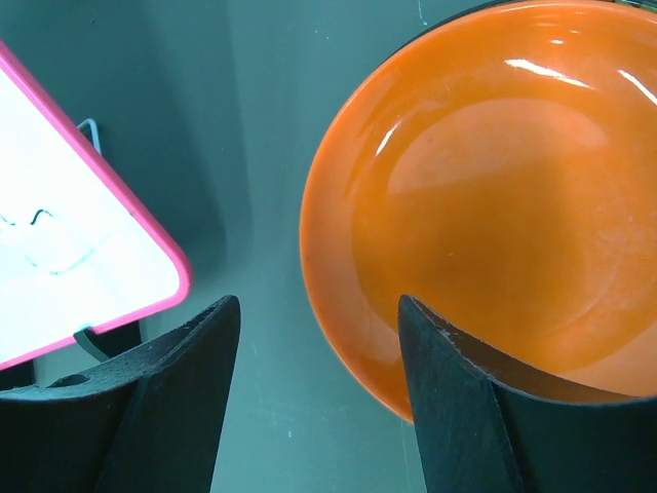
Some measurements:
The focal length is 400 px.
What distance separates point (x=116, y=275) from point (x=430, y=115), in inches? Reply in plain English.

Measured in 3D, the distance from point (x=116, y=275) to point (x=430, y=115) is 6.6 in.

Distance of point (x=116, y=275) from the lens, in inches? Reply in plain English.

Relative to the camera, point (x=116, y=275) sits at a depth of 8.0 in.

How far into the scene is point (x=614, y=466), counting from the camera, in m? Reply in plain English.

The z-distance from the camera to point (x=614, y=466) is 0.044 m.

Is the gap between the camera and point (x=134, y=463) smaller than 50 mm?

No.

